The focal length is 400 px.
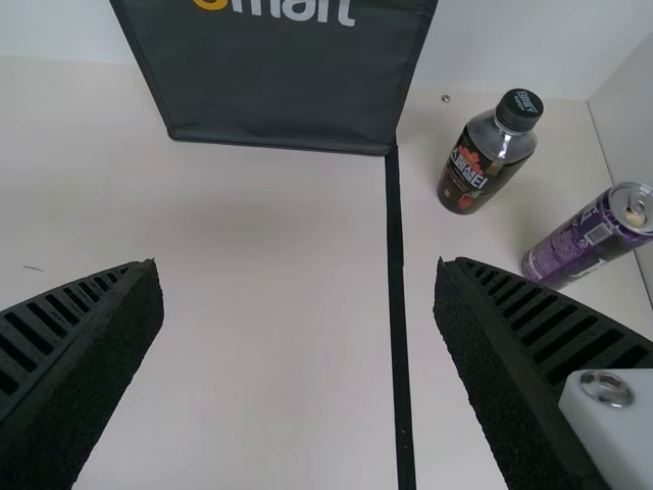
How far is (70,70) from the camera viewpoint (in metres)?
0.57

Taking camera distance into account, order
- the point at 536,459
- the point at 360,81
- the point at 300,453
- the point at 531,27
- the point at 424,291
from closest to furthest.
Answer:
the point at 536,459 → the point at 300,453 → the point at 360,81 → the point at 424,291 → the point at 531,27

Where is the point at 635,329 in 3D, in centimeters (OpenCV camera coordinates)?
(36.3, 10.0, 46.7)

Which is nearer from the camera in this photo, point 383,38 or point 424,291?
point 383,38

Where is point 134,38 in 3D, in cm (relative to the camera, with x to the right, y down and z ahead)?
(-19.0, -20.3, 39.0)

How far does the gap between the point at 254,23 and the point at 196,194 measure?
211mm

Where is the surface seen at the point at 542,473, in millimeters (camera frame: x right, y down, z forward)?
(33, 35, 60)

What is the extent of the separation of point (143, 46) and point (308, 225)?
256 mm

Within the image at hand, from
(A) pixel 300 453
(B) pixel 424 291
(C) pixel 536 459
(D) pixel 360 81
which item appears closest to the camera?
(C) pixel 536 459

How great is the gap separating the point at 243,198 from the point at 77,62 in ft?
1.11

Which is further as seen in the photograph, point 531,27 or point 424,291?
point 531,27

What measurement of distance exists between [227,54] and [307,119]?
0.12 meters

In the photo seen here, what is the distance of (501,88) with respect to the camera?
60.7cm

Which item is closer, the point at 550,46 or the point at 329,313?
the point at 329,313

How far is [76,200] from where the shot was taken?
480 mm

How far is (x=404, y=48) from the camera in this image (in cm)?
39.5

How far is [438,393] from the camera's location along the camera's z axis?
0.42 metres

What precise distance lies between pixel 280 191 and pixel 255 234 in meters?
0.07

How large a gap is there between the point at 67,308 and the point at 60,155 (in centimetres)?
52.3

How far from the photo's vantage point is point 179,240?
46.8 cm

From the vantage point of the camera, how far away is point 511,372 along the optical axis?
2.79 inches

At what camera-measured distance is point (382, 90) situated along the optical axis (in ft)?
1.46

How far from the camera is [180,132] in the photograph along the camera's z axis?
51.8 cm
